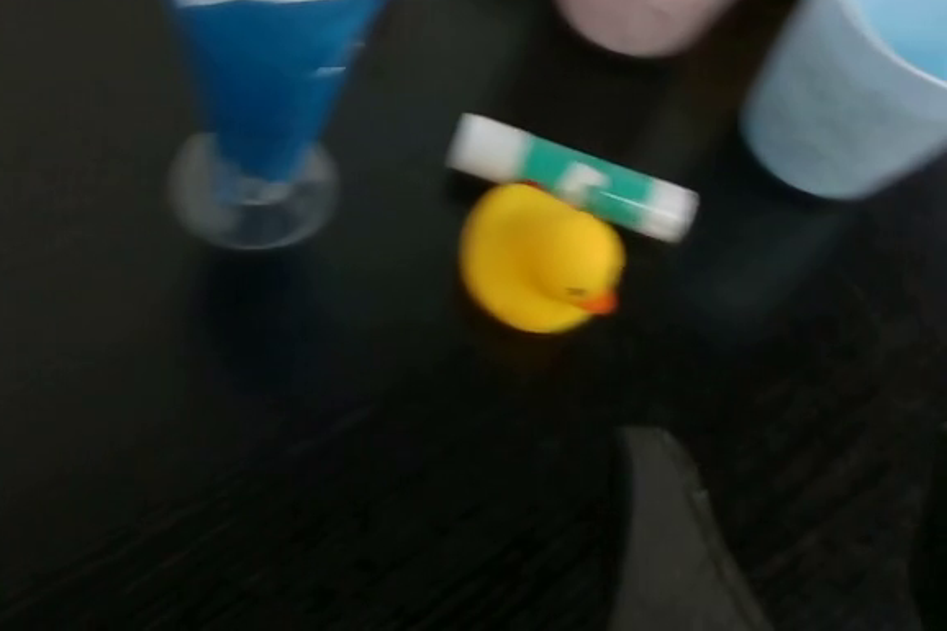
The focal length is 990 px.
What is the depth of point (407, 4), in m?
0.390
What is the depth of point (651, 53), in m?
0.396
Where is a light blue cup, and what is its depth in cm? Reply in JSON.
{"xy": [846, 107], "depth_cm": 33.0}
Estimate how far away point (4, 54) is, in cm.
34.9
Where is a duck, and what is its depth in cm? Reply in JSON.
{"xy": [541, 263], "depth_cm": 30.5}
